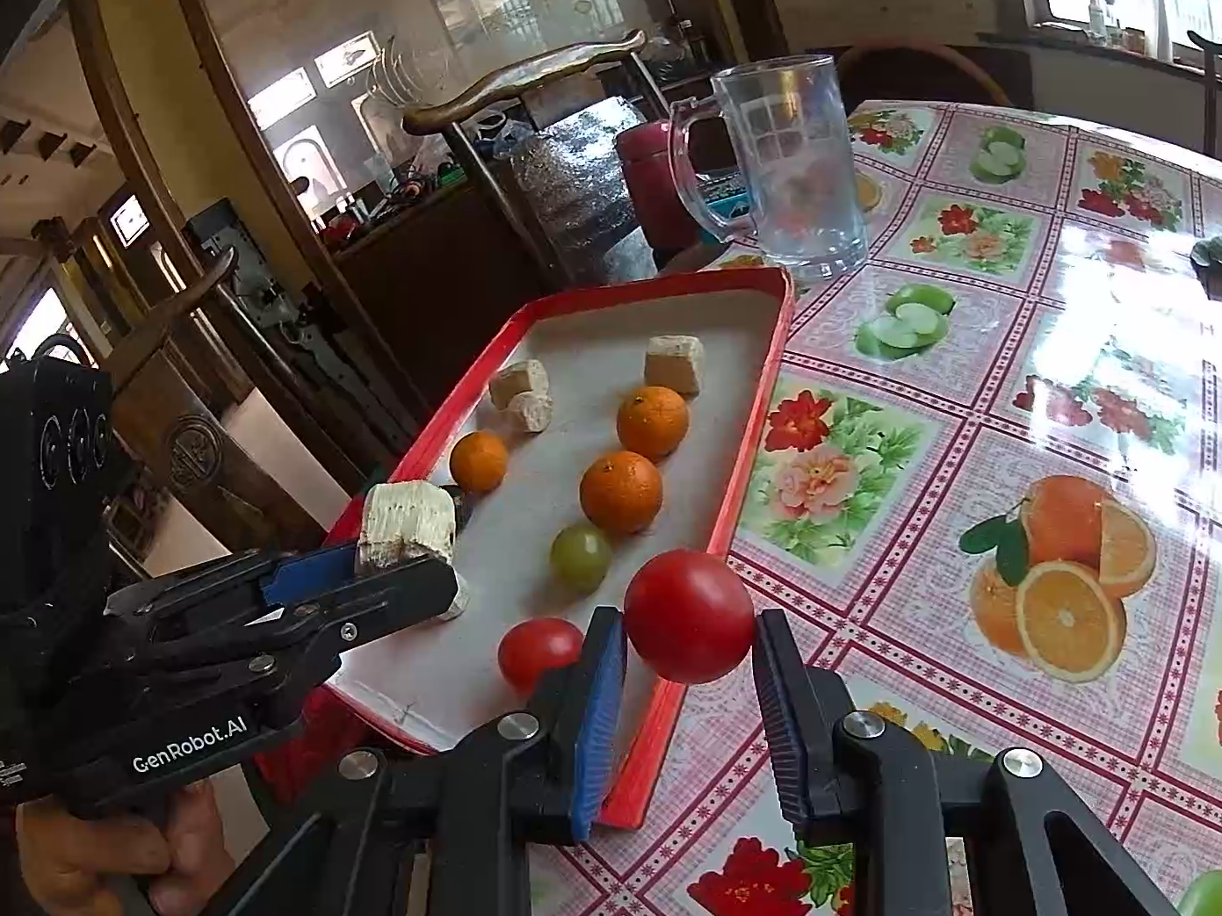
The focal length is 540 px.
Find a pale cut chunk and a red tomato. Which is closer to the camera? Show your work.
Pale cut chunk: at (673, 357), depth ≈ 27.8 cm
Red tomato: at (688, 615), depth ≈ 11.0 cm
Compare the depths: 11.0 < 27.8
Closer: red tomato
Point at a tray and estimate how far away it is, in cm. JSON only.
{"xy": [430, 682], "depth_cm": 21.6}
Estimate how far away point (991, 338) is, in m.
0.256
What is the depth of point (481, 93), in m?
0.555
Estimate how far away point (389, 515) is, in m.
0.149
